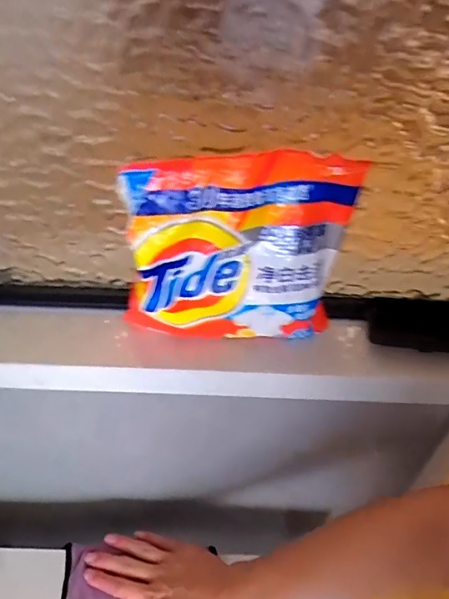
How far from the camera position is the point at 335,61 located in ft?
1.025

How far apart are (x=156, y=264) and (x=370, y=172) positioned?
182mm

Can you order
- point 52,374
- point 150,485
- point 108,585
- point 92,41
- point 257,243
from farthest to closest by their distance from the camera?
point 150,485
point 108,585
point 52,374
point 257,243
point 92,41

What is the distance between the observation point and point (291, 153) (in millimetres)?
335

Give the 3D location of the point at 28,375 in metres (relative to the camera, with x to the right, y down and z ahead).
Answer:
(-0.180, 0.070, 0.435)

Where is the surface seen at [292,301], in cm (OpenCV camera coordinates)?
(6.0, 0.2, 41.4)

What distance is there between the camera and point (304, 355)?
0.440m

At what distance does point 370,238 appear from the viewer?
427 millimetres

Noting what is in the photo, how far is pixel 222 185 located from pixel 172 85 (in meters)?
0.078

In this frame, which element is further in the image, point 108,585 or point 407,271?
point 108,585

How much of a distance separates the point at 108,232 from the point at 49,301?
106 mm

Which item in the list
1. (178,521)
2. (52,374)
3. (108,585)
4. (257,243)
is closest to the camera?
(257,243)

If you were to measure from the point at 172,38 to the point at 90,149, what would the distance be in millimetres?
108

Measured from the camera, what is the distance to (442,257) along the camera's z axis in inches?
17.38

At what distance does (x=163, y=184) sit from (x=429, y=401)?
1.046 feet

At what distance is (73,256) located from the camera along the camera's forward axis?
44.8 centimetres

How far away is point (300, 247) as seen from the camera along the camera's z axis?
386 millimetres

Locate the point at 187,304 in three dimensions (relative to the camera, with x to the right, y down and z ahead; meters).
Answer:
(-0.032, 0.005, 0.413)

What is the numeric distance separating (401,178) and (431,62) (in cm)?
9.0

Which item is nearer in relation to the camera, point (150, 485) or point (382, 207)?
point (382, 207)

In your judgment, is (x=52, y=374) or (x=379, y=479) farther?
(x=379, y=479)

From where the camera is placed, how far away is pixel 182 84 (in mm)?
334

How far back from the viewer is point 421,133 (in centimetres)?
34.6
